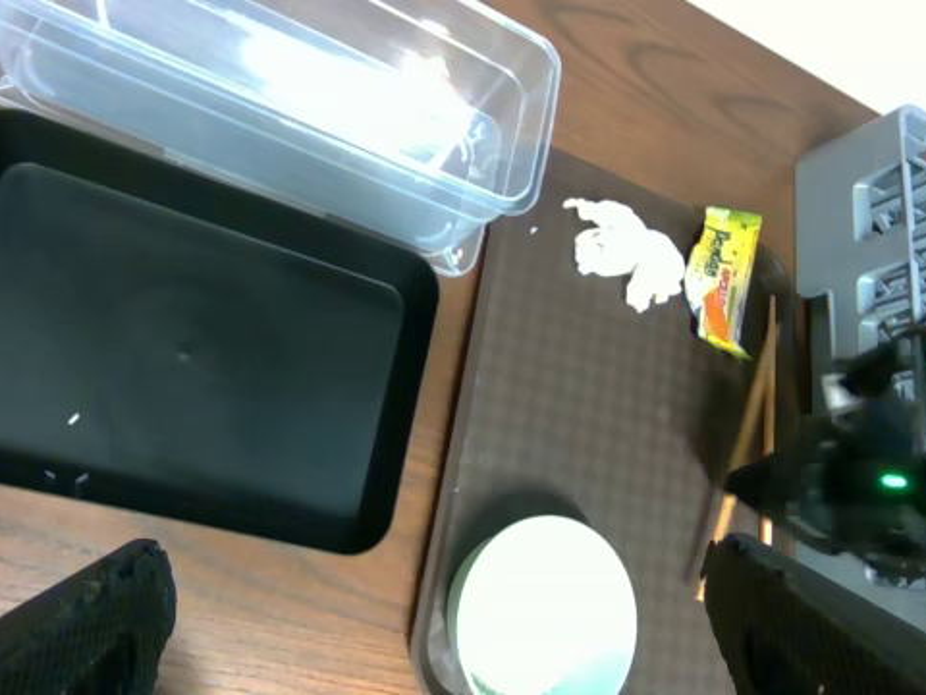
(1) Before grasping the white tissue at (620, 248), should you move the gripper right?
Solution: Yes.
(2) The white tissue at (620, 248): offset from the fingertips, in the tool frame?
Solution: 14.6 cm right; 7.5 cm down; 40.8 cm forward.
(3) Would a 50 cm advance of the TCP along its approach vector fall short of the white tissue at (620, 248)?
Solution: No.
